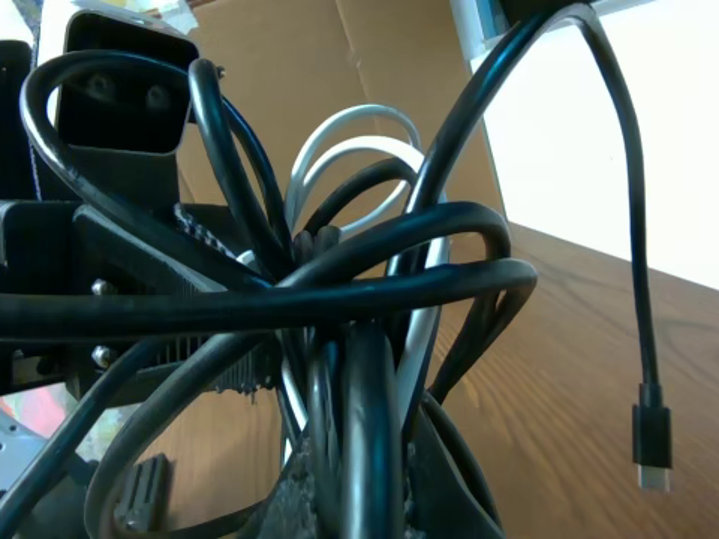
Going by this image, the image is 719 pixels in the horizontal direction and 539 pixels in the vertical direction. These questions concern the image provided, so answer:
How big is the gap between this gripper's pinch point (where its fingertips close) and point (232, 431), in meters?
0.641

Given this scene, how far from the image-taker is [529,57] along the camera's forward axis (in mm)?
804

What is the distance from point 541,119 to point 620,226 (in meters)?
0.231

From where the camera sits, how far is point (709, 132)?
0.546 m

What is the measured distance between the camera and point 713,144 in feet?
1.796

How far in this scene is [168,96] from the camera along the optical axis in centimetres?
16.6

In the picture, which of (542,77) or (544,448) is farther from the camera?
(542,77)

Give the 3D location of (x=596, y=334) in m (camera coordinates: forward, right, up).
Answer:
(0.614, 0.301, -0.083)

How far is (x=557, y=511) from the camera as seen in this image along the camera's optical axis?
41.3 centimetres

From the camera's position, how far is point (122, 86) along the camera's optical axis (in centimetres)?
15.7

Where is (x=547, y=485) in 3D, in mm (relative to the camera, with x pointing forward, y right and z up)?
(440, 171, -197)

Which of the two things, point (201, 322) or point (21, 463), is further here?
point (21, 463)

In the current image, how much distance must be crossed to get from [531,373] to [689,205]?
0.968 ft

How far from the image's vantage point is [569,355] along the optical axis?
594 mm

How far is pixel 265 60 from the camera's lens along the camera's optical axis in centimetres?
88.5

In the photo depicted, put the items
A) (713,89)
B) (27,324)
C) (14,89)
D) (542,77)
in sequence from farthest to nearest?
(542,77), (713,89), (14,89), (27,324)

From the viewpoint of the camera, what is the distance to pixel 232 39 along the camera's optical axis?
0.864 metres

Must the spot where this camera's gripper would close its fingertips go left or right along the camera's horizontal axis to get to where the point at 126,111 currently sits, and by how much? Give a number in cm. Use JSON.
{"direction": "left", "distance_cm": 7.8}

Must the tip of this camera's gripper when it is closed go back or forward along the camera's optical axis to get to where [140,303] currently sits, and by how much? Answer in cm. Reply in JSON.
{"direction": "back", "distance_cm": 2.5}

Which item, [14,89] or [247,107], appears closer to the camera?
[14,89]

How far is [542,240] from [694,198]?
34.2cm

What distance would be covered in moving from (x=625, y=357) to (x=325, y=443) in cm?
58.6

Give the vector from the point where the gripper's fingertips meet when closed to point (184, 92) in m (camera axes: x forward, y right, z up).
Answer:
(0.072, -0.060, 0.096)

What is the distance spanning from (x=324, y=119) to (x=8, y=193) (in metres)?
0.788

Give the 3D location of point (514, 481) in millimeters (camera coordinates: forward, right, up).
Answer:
(454, 145, -199)

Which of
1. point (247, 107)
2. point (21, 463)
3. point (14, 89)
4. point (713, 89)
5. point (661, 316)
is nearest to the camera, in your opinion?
point (14, 89)

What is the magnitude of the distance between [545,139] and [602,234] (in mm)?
191
